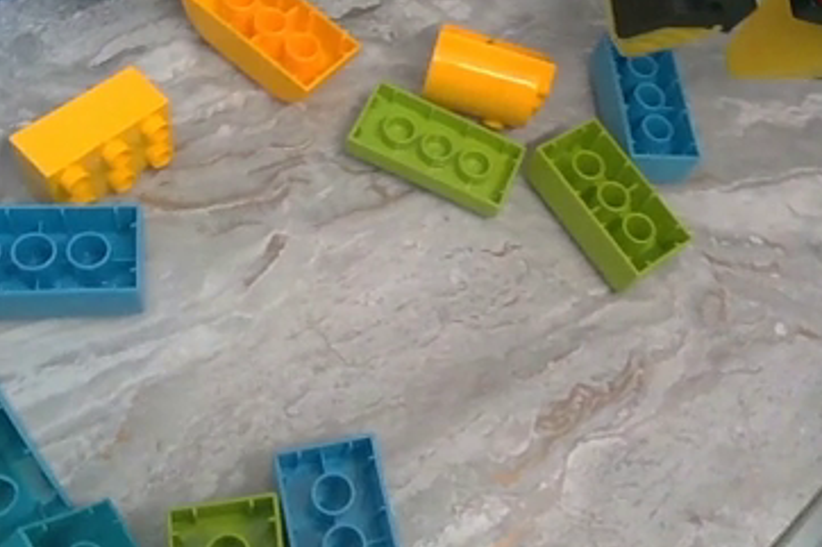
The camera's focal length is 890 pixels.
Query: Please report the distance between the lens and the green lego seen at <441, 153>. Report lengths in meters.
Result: approximately 0.353 m
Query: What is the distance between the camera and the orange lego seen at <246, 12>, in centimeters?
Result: approximately 33.9 cm
